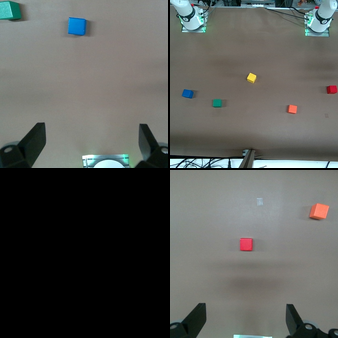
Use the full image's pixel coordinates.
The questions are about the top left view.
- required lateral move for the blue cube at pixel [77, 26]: left
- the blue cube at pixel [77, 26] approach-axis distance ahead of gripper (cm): 34.4
